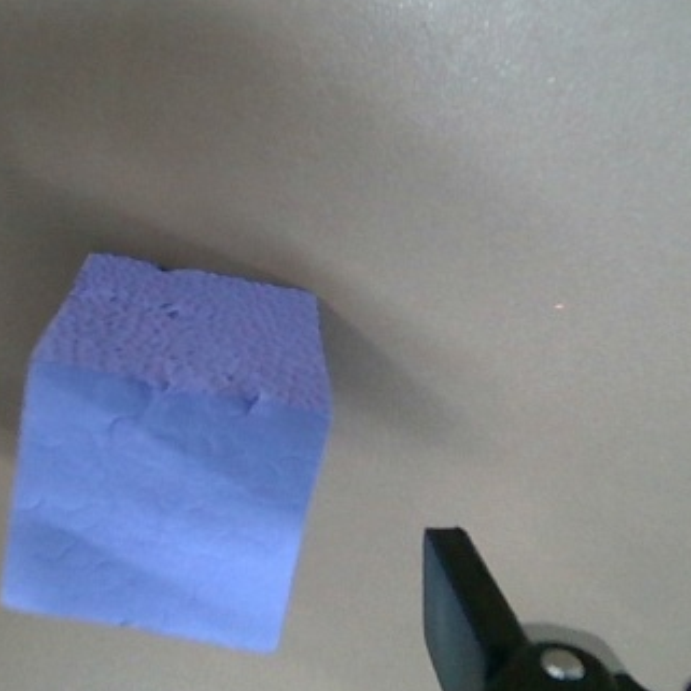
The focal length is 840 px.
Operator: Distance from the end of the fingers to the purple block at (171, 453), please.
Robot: 0.8 inches.
